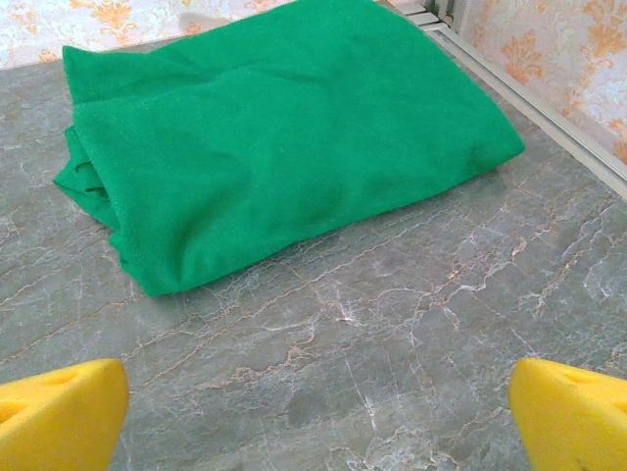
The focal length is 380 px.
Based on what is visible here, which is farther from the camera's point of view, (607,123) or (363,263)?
(607,123)

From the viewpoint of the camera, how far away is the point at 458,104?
221 mm

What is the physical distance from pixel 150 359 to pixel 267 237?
7.3 centimetres

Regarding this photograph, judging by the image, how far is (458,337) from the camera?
164 millimetres

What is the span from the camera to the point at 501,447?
5.38 inches

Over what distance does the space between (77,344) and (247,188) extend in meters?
0.10

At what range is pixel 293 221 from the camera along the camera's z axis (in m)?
0.18

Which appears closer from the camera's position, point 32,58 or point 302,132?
point 302,132

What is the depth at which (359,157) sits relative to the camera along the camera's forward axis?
201 mm

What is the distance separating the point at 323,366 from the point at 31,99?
1.066 feet

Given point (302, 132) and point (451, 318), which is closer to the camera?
point (451, 318)

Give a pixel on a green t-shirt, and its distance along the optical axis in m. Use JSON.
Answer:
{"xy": [284, 137], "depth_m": 0.206}

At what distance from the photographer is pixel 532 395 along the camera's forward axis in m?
0.09

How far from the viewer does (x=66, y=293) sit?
188mm

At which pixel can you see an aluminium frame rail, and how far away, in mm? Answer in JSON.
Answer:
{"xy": [549, 107], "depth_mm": 301}

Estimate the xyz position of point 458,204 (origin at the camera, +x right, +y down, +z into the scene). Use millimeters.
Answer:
(78, -15, 212)

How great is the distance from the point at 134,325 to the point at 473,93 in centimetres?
22.1

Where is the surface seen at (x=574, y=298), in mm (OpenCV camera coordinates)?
(117, 30, 173)

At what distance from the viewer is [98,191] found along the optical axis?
215 millimetres
